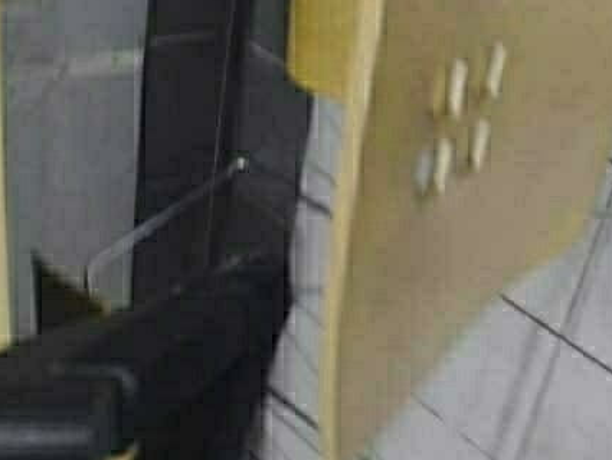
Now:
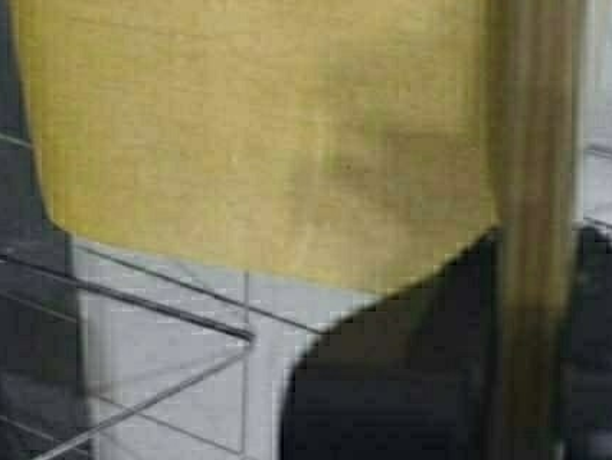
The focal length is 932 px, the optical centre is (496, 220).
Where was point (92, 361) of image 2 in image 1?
[297, 266]
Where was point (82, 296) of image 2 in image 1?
[304, 208]
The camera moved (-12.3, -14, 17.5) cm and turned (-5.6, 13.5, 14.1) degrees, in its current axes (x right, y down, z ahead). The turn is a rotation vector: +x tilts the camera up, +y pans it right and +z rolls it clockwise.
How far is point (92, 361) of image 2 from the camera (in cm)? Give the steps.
Match in image 1: (297, 266)
Lens distortion: small
Corrected for the turn = (297, 266) rotated by (5.6, -13.5, -14.1) degrees = (61, 255)
Parallax in y = 255 - 361 = -106 px
Pixels from centre = 255 - 220 = 35 px
Depth = (focal length * move down - pixels from centre * move ahead) / parallax = (932 * (-14) - 35 * 17.5) / (-106) = (-13048 - 612.5) / (-106) = -13660.5 / (-106) = 128.9 cm
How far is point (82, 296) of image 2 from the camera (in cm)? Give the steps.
Match in image 1: (304, 208)
Lens distortion: small
Corrected for the turn = (304, 208) rotated by (5.6, -13.5, -14.1) degrees = (51, 192)
Parallax in y = 192 - 296 = -104 px
Pixels from centre = 192 - 220 = -28 px
Depth = (focal length * move down - pixels from centre * move ahead) / parallax = (932 * (-14) - (-28) * 17.5) / (-104) = (-13048 - (-490)) / (-104) = -12558 / (-104) = 120.8 cm
